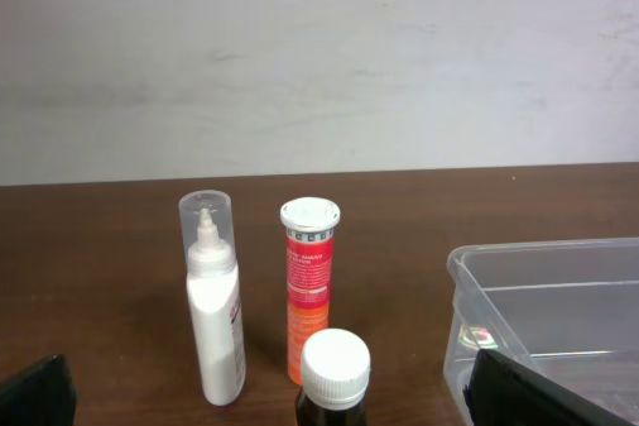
Input: Does a push to the left in the image carry the white bottle seen at (205,206) toward or away from the dark bottle seen at (331,421)?
a: toward
b: away from
Output: b
Input: Taking the gripper as zero, is the white bottle seen at (205,206)'s sideways error toward the camera's left or right?
a: left
b: right
Output: a
Input: Treating the picture as a map oriented with north at the top, which is further south: the white bottle seen at (205,206) or the dark bottle seen at (331,421)?
a: the white bottle
b: the dark bottle
Output: b
